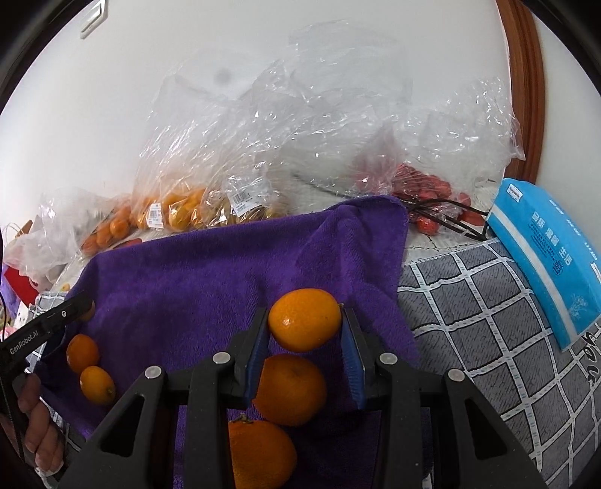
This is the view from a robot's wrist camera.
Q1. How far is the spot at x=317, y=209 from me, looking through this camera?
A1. The depth is 0.249 m.

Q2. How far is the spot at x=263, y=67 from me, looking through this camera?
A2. The depth is 0.251 m.

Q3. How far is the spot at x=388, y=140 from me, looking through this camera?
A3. The depth is 0.183 m.

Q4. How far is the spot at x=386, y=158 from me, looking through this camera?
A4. The depth is 0.203 m.

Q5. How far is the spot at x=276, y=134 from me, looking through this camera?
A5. The depth is 0.213 m.

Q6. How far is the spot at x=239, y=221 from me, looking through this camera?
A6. The depth is 0.253 m.

